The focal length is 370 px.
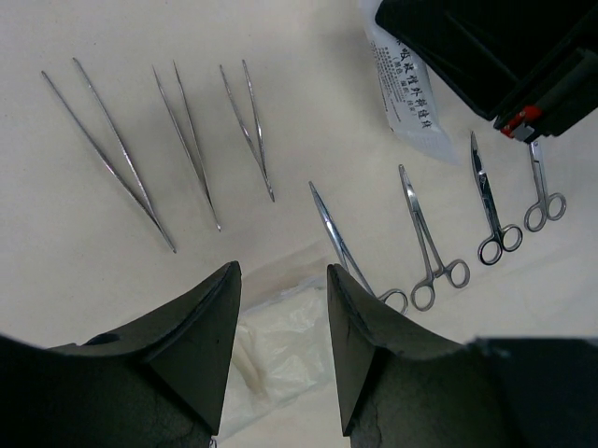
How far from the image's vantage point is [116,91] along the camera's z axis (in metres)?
0.238

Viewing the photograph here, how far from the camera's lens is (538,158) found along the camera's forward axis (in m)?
0.348

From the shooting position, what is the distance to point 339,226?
30.7 centimetres

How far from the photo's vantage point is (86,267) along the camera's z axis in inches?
10.15

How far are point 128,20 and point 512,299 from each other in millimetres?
420

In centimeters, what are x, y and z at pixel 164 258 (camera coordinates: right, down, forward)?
(-9.8, 2.2, 27.2)

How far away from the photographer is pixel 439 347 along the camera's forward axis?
68 millimetres

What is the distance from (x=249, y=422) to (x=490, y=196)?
292 mm

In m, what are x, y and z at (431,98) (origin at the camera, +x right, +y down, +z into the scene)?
(0.079, -0.076, 0.214)

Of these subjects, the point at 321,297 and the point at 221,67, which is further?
the point at 321,297

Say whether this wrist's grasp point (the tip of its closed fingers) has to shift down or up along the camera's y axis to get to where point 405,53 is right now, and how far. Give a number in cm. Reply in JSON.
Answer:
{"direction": "up", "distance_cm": 11.0}

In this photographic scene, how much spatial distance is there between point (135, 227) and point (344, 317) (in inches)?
8.23

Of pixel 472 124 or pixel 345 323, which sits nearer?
pixel 345 323

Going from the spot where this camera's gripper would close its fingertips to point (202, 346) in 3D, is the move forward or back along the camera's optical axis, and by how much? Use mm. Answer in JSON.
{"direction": "back", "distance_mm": 58}

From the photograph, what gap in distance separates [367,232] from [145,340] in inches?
10.24

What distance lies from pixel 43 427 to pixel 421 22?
0.201m

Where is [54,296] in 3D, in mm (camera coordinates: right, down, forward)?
(-171, 48, 256)

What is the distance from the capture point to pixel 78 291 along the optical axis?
26.0cm

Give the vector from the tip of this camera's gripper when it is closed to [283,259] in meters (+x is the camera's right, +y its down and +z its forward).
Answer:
(-0.006, 0.008, 0.150)

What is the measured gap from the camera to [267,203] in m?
0.285

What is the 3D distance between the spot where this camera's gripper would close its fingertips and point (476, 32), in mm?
136

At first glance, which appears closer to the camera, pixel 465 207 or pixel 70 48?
pixel 70 48

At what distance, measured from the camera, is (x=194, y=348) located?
0.085 metres

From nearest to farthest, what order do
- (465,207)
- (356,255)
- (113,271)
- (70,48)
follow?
(70,48) → (113,271) → (356,255) → (465,207)

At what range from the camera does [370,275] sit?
1.071 ft

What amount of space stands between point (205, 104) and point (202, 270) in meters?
0.122

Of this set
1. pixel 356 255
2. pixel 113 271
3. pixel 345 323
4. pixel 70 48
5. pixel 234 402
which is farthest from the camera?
pixel 356 255
